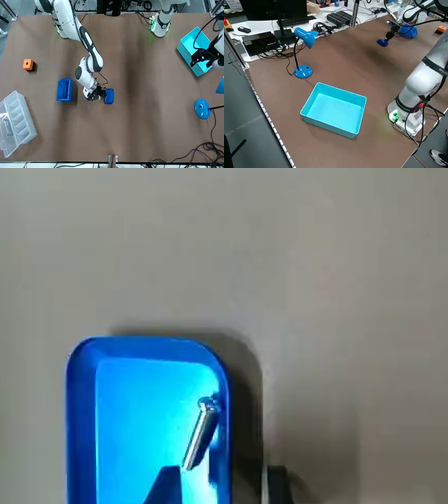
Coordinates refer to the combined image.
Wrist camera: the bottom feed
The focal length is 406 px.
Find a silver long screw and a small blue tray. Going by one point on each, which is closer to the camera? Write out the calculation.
Silver long screw: pixel (198, 431), depth ≈ 16.3 cm
Small blue tray: pixel (138, 404), depth ≈ 18.7 cm
Compare the depths: 16.3 < 18.7
Closer: silver long screw
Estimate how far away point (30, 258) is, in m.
0.22
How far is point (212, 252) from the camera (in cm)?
17.0
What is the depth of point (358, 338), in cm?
14.5
